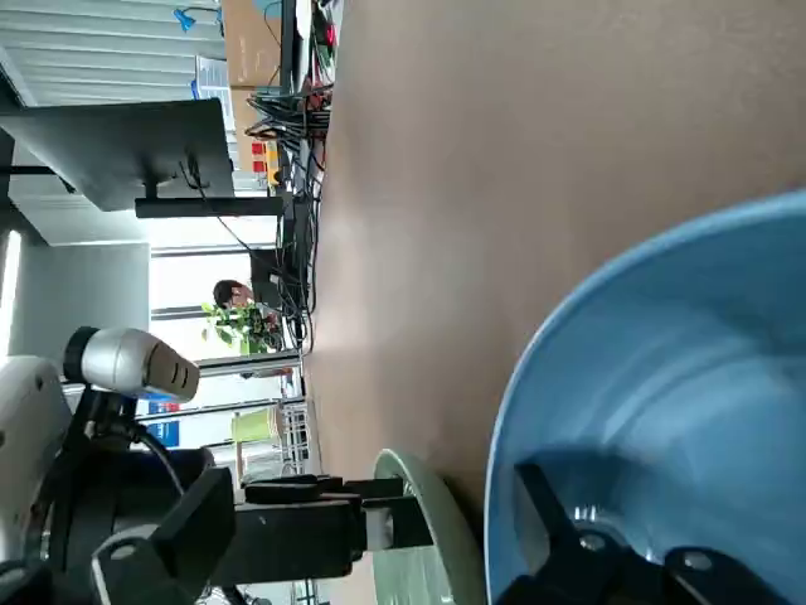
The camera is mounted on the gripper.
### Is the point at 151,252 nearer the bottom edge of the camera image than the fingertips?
No.

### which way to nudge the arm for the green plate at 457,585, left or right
Right.

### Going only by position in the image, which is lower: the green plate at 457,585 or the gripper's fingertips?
The green plate at 457,585.

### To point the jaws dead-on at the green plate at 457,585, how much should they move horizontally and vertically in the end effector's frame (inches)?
1.1 inches right, then 2.0 inches down.

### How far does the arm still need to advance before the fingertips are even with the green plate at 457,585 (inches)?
0.6 inches.

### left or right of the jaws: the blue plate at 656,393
Right.

